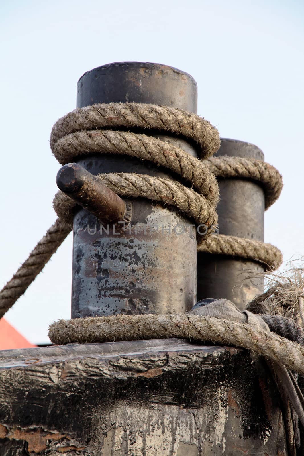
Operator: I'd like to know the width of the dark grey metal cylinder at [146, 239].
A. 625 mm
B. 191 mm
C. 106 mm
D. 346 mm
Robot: B.
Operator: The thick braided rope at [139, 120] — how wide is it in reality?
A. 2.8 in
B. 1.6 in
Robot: B.
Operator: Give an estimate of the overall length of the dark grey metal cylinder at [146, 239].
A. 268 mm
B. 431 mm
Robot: B.
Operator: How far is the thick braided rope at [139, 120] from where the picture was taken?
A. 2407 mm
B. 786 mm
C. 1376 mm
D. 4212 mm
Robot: C.
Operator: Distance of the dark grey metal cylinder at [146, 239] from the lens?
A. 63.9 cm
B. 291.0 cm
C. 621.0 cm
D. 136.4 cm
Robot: D.
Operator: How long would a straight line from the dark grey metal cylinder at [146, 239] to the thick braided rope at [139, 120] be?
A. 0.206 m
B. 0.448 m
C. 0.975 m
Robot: A.
